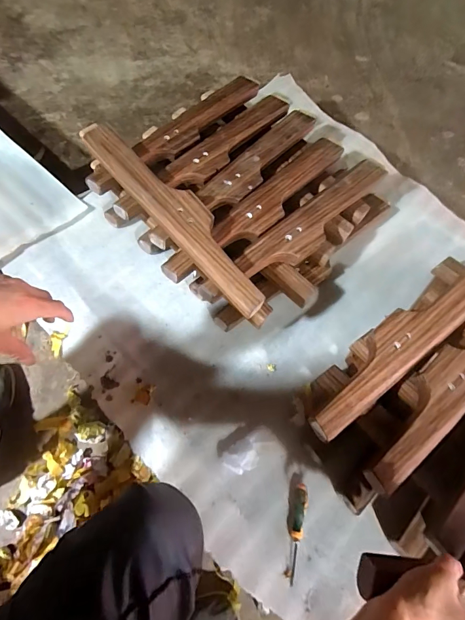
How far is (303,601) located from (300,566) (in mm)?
42

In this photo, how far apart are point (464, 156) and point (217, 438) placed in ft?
4.497

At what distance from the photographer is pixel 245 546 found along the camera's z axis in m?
0.612

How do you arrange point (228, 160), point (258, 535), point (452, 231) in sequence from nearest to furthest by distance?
point (258, 535), point (228, 160), point (452, 231)

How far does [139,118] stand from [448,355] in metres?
1.167

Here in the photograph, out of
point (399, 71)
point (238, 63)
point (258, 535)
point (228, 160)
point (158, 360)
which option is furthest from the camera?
point (399, 71)

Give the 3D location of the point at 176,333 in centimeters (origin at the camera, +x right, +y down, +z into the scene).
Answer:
(-11.8, 4.6, 76.1)

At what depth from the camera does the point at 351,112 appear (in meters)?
1.399

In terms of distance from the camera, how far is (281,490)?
66.6cm

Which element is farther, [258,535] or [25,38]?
[25,38]

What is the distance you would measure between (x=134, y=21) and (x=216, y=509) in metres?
1.941

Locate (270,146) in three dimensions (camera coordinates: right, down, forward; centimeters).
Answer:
(8.6, -38.8, 86.0)

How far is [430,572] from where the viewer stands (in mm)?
454

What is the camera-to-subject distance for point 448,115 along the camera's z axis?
4.900 ft

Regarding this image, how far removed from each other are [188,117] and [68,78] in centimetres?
81.6

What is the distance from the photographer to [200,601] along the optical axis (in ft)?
2.272

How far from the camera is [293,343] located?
2.581 feet

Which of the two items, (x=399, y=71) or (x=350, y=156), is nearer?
(x=350, y=156)

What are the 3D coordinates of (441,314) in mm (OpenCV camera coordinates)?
(384, 5, 722)

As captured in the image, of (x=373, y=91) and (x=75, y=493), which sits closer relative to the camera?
(x=75, y=493)

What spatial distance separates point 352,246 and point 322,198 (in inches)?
6.20

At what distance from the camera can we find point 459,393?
0.659m

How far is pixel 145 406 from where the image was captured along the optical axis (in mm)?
685
